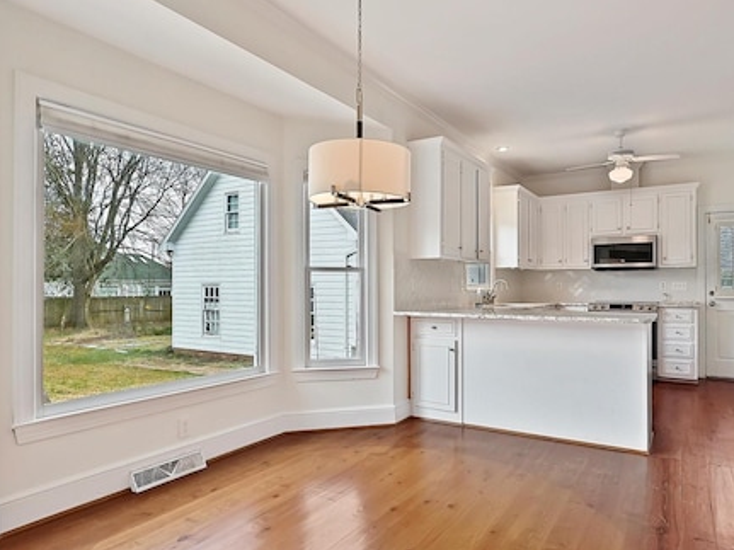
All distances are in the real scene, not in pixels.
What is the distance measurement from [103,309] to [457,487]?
2.30 metres

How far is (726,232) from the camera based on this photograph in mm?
6101

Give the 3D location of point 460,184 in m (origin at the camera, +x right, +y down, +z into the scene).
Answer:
(0.87, -0.83, 4.72)

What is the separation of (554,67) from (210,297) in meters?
2.99

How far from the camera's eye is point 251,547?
232 centimetres

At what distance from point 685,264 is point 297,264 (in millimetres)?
4872

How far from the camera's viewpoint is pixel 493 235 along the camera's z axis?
6.35m

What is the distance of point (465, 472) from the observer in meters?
3.19

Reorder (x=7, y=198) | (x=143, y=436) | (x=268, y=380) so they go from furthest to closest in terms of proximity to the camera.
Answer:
(x=268, y=380) > (x=143, y=436) > (x=7, y=198)

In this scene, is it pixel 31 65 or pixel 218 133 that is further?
pixel 218 133

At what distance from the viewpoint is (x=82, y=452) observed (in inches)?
110

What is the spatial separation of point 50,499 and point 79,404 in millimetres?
473

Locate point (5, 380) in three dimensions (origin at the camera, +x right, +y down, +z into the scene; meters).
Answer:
(-1.69, 0.50, 2.51)

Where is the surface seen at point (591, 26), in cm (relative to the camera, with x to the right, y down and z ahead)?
(138, -152, 310)

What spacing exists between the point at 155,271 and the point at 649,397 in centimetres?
345

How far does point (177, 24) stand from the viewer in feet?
8.69

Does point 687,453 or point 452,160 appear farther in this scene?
point 452,160

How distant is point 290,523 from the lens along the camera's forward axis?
8.32ft

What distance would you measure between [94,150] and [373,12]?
5.87ft

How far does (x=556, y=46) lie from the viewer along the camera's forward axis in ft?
11.1

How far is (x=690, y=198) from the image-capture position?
604 centimetres

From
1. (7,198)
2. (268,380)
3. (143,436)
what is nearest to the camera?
(7,198)

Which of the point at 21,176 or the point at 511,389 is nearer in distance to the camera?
the point at 21,176
